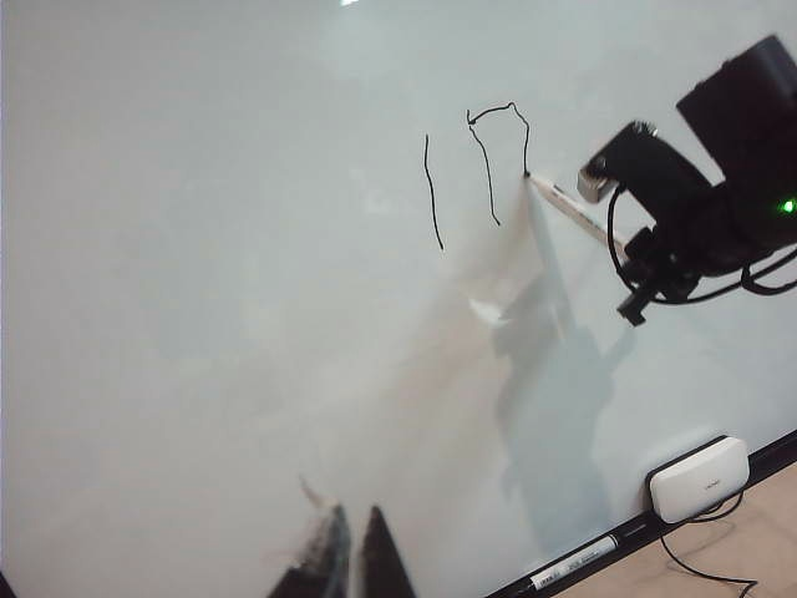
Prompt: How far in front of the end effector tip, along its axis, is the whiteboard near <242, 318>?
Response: 34.7 centimeters.

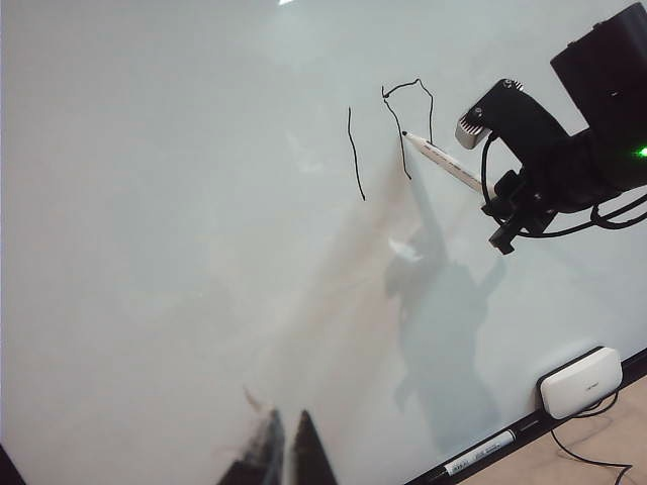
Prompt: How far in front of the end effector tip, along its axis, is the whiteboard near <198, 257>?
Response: 34.7 centimeters.

